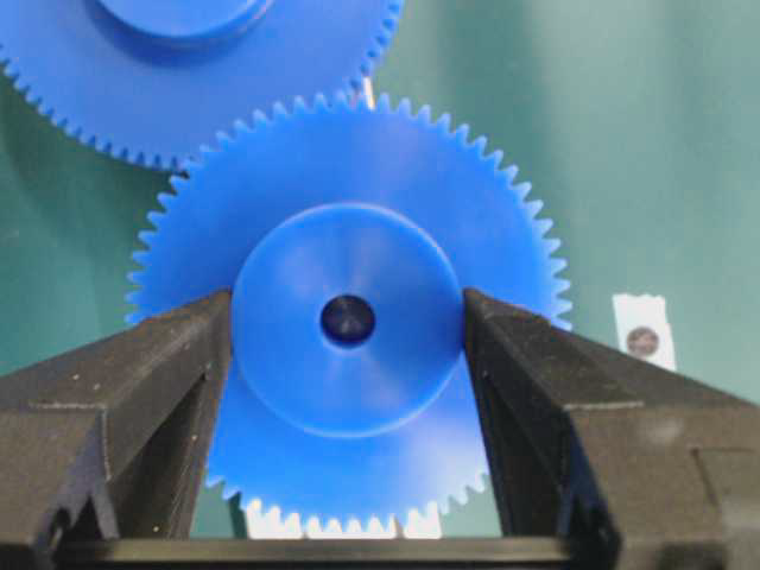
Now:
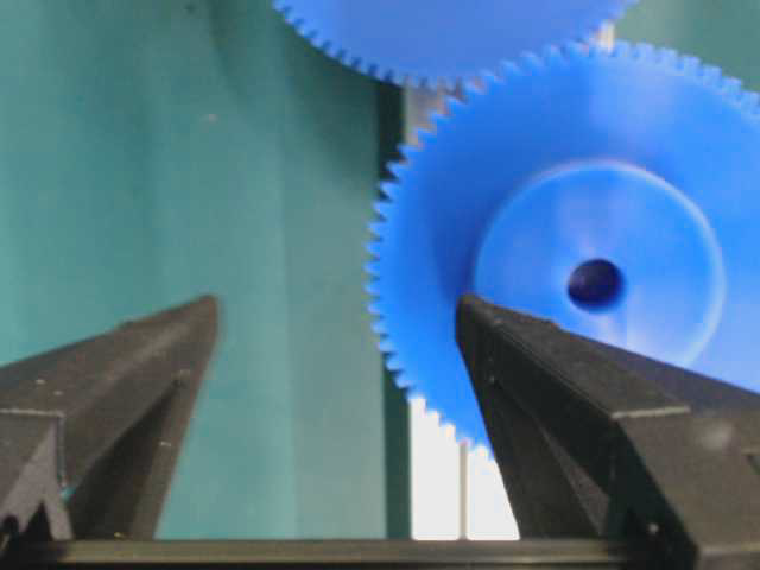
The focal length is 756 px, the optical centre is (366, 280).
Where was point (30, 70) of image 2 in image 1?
out of view
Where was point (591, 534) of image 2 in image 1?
on the gripper
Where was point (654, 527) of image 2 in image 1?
on the gripper
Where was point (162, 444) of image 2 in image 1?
on the gripper
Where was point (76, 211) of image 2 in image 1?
out of view
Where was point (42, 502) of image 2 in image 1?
on the gripper
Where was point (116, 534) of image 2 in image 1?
on the gripper
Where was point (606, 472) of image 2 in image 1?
on the gripper
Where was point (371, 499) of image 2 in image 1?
hidden
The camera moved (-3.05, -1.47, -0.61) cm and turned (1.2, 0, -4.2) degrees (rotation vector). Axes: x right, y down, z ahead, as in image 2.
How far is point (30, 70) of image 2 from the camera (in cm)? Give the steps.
Match in image 1: out of view, so can't triangulate
Depth by eye: about 23.1 cm
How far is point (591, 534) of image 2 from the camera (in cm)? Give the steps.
Match in image 1: it moves with the camera, so can't triangulate
Depth by eye: about 12.1 cm
